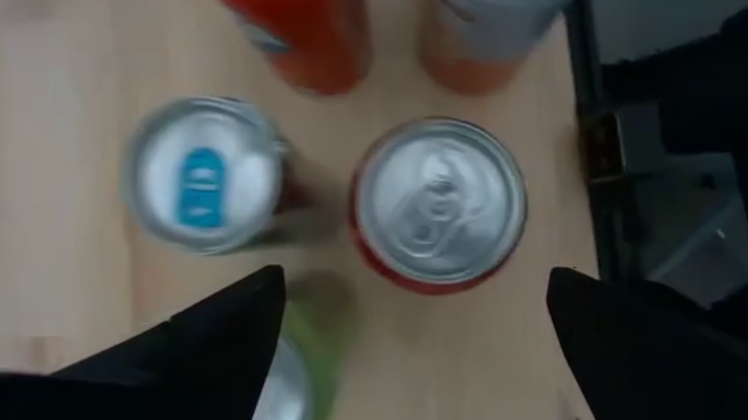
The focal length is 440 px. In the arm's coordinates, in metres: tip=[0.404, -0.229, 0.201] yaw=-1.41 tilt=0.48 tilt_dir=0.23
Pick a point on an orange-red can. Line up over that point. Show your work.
Orange-red can: at (290, 19)
Where the gripper would land: (415, 284)
Offset right in the image ≈ -0.048 m
Offset up in the image ≈ 0.104 m
Image right, in the arm's axes = (cos(yaw), sin(yaw)) = (cos(-1.41), sin(-1.41)) = (0.160, -0.987)
Image up, in the arm's axes = (-sin(yaw), cos(yaw)) = (0.987, 0.160)
Move = offset right * image right + offset up * image up = -0.048 * (0.160, -0.987) + 0.104 * (0.987, 0.160) = (0.095, 0.064) m
Goal = tip + move = (0.404, -0.229) + (0.095, 0.064) = (0.499, -0.165) m
Distance to move = sqrt(0.095^2 + 0.064^2) = 0.115 m
Lined up before moving (within 0.02 m)? 0.115 >= 0.02, so no
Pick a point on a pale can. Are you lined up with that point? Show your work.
Pale can: at (500, 12)
Where the gripper would land: (415, 284)
Offset right in the image ≈ 0.035 m
Offset up in the image ≈ 0.106 m
Image right, in the arm's axes = (cos(yaw), sin(yaw)) = (cos(-1.41), sin(-1.41)) = (0.160, -0.987)
Image up, in the arm's axes = (-sin(yaw), cos(yaw)) = (0.987, 0.160)
Move = offset right * image right + offset up * image up = 0.035 * (0.160, -0.987) + 0.106 * (0.987, 0.160) = (0.110, -0.018) m
Goal = tip + move = (0.404, -0.229) + (0.110, -0.018) = (0.514, -0.247) m
Distance to move = sqrt(0.110^2 + (-0.018)^2) = 0.111 m
Lined up (within 0.02 m)? 0.111 >= 0.02, so no
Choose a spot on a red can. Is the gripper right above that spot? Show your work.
Red can: at (439, 206)
Where the gripper would land: (415, 284)
Offset right in the image ≈ 0.008 m
Offset up in the image ≈ 0.026 m
Image right, in the arm's axes = (cos(yaw), sin(yaw)) = (cos(-1.41), sin(-1.41)) = (0.160, -0.987)
Image up, in the arm's axes = (-sin(yaw), cos(yaw)) = (0.987, 0.160)
Move = offset right * image right + offset up * image up = 0.008 * (0.160, -0.987) + 0.026 * (0.987, 0.160) = (0.027, -0.004) m
Goal = tip + move = (0.404, -0.229) + (0.027, -0.004) = (0.431, -0.233) m
Distance to move = sqrt(0.027^2 + (-0.004)^2) = 0.027 m
Lined up (within 0.02 m)? 0.027 >= 0.02, so no
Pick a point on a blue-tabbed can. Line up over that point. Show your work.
Blue-tabbed can: at (202, 175)
Where the gripper would land: (415, 284)
Offset right in the image ≈ -0.068 m
Offset up in the image ≈ 0.035 m
Image right, in the arm's axes = (cos(yaw), sin(yaw)) = (cos(-1.41), sin(-1.41)) = (0.160, -0.987)
Image up, in the arm's axes = (-sin(yaw), cos(yaw)) = (0.987, 0.160)
Move = offset right * image right + offset up * image up = -0.068 * (0.160, -0.987) + 0.035 * (0.987, 0.160) = (0.024, 0.073) m
Goal = tip + move = (0.404, -0.229) + (0.024, 0.073) = (0.428, -0.156) m
Distance to move = sqrt(0.024^2 + 0.073^2) = 0.077 m
Lined up before moving (within 0.02 m)? 0.077 >= 0.02, so no
